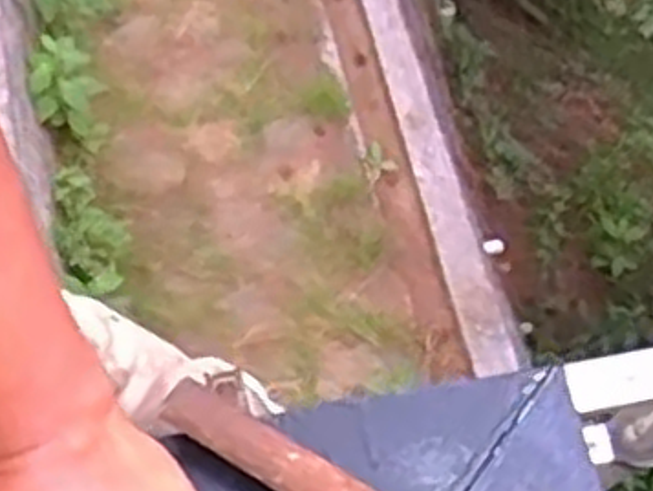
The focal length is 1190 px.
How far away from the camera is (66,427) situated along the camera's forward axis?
441mm

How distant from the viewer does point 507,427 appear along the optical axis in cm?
49.4

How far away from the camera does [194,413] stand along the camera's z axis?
0.476m

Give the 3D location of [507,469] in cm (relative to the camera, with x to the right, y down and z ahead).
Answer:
(7.5, 9.3, 48.3)

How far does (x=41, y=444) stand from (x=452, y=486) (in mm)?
162

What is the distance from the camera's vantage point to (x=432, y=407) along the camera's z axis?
1.651ft

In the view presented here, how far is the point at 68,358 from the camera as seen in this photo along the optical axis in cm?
44.0

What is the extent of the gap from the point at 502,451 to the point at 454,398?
3.2 centimetres

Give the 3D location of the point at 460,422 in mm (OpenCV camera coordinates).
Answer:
(56, 75, 496)

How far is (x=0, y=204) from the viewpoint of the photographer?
0.406 m

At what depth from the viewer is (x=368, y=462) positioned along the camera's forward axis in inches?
19.21

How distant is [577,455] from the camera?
0.481 metres

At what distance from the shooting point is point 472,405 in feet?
1.642

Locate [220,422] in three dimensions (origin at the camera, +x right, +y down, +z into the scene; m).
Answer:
(-0.042, 0.070, 0.472)
